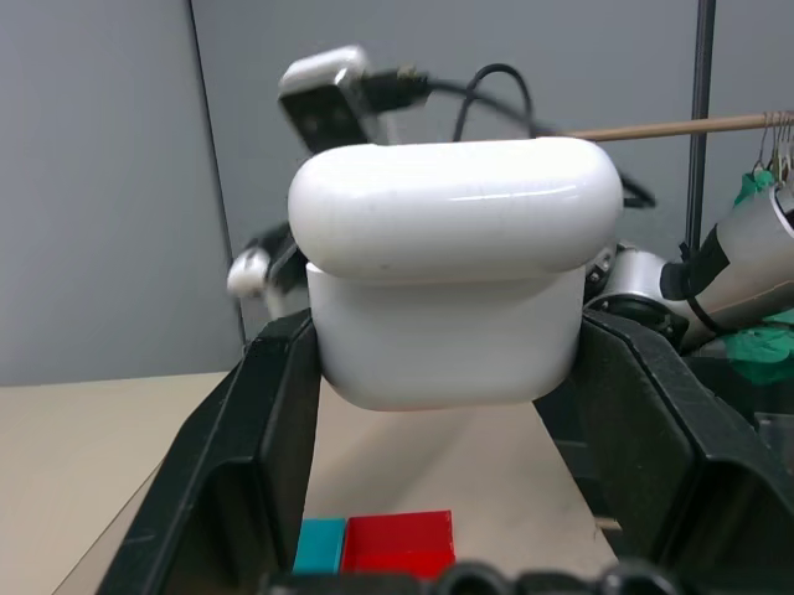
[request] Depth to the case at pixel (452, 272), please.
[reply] 7.6cm
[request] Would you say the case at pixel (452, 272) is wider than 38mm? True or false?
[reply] True
